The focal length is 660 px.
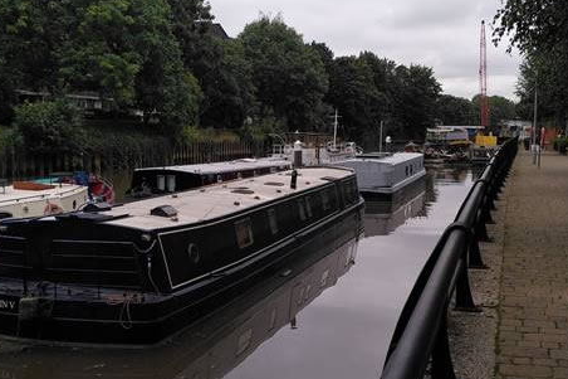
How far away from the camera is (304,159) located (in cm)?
4163

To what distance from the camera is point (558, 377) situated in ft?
16.1

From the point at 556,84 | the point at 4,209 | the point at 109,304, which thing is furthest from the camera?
the point at 556,84

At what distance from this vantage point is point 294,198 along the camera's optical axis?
16438 mm

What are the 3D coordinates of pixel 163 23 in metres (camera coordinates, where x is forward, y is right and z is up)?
(47.74, -8.65, 11.96)

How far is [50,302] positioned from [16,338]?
870mm

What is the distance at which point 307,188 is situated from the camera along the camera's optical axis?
18015 millimetres

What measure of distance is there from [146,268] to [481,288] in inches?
203

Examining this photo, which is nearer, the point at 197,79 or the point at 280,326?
the point at 280,326

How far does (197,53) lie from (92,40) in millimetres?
14613

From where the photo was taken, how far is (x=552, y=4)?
14986mm

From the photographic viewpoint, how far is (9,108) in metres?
44.4

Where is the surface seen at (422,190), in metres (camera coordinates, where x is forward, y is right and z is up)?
(36.16, 7.59, -0.07)

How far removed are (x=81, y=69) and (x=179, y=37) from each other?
1356cm

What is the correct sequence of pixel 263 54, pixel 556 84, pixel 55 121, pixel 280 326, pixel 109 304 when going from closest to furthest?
pixel 109 304
pixel 280 326
pixel 556 84
pixel 55 121
pixel 263 54

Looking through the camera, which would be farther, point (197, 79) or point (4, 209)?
point (197, 79)

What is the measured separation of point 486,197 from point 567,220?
304cm

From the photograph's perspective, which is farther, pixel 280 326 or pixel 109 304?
pixel 280 326

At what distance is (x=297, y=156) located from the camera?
35.0 m

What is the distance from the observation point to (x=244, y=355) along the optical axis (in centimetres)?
1044

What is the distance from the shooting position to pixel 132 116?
56.3m

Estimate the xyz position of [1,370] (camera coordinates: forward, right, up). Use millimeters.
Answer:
(9643, -4006, -2567)

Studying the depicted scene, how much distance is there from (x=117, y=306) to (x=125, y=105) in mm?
41641
